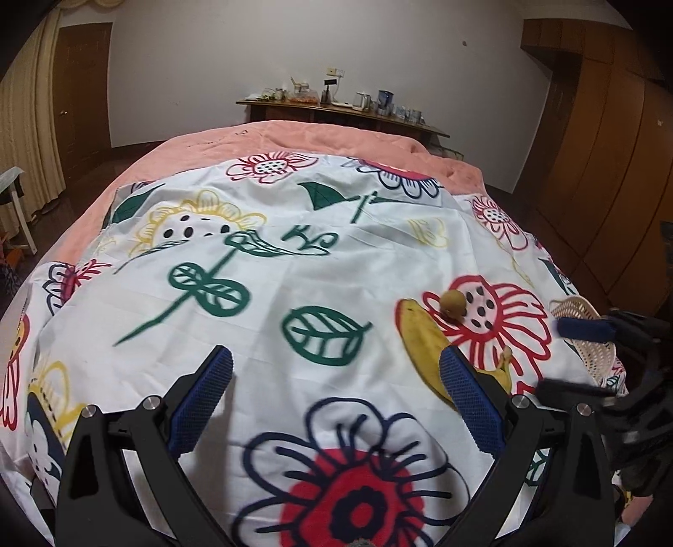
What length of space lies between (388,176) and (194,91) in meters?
3.022

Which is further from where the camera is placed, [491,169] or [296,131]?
[491,169]

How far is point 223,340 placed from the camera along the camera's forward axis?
0.132 meters

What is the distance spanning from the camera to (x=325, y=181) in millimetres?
458

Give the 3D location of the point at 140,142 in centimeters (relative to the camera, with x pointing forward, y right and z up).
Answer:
(236.2, -256.2, 177.5)

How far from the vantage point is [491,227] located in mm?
514

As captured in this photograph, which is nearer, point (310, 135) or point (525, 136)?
point (310, 135)

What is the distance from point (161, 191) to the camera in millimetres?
425

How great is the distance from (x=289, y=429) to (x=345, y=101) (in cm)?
289.2

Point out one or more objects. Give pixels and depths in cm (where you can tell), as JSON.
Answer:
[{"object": "white flowered sheet", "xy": [294, 260], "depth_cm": 20.3}, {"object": "basket", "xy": [596, 356]}, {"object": "brown fruit", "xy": [453, 302], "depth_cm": 22.3}, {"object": "pink bed", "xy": [319, 134], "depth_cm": 90.8}, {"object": "banana", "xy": [420, 340], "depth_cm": 17.0}]

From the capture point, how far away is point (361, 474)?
10.7cm

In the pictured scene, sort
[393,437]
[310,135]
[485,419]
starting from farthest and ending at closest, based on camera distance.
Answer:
[310,135], [393,437], [485,419]

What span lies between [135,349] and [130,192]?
0.532 metres

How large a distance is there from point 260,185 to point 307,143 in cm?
52.5

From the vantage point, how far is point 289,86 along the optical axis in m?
2.150

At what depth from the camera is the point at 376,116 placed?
2.006m

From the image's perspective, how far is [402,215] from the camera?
0.347 meters

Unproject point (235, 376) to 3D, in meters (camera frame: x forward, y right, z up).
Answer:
(0.120, -0.051, -0.052)
